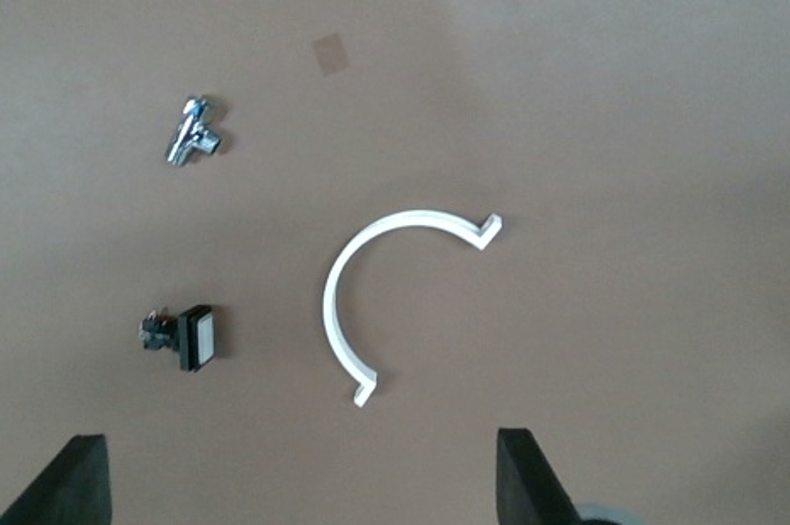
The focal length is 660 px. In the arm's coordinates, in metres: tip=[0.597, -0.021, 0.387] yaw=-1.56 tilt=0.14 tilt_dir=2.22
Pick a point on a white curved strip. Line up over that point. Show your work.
White curved strip: at (343, 265)
Spot straight below the gripper: (387, 192)
Error right in the picture ≈ -0.037 m
Error up in the picture ≈ -0.059 m
Picture right, in the arm's axes = (cos(yaw), sin(yaw)) = (cos(-1.56), sin(-1.56)) = (0.011, -1.000)
Picture up, in the arm's axes = (-sin(yaw), cos(yaw)) = (1.000, 0.011)
Move = error right × picture right + error up × picture up = -0.037 × (0.011, -1.000) + (-0.059) × (1.000, 0.011) = (-0.059, 0.036) m
Goal = tip + move = (0.597, -0.021) + (-0.059, 0.036) = (0.538, 0.015) m
Distance to move = √((-0.059)² + 0.036²) = 0.069 m
Lined up to begin with (within 0.02 m)? 0.069 ≥ 0.02, so no
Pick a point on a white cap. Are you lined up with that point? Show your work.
White cap: at (187, 336)
Spot straight below the gripper: (387, 192)
Error right in the picture ≈ -0.167 m
Error up in the picture ≈ -0.116 m
Picture right, in the arm's axes = (cos(yaw), sin(yaw)) = (cos(-1.56), sin(-1.56)) = (0.011, -1.000)
Picture up, in the arm's axes = (-sin(yaw), cos(yaw)) = (1.000, 0.011)
Move = error right × picture right + error up × picture up = -0.167 × (0.011, -1.000) + (-0.116) × (1.000, 0.011) = (-0.118, 0.166) m
Goal = tip + move = (0.597, -0.021) + (-0.118, 0.166) = (0.479, 0.145) m
Distance to move = √((-0.118)² + 0.166²) = 0.204 m
Lined up (within 0.02 m)? 0.204 ≥ 0.02, so no
